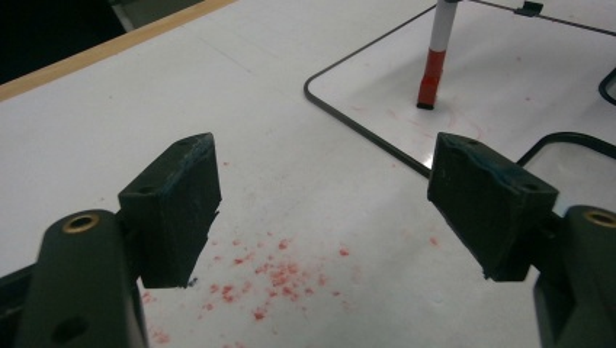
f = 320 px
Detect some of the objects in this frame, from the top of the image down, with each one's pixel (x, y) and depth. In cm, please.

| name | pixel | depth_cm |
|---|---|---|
| red and white marker | [424, 86] | 20.0 |
| black wire frame | [606, 148] | 17.6 |

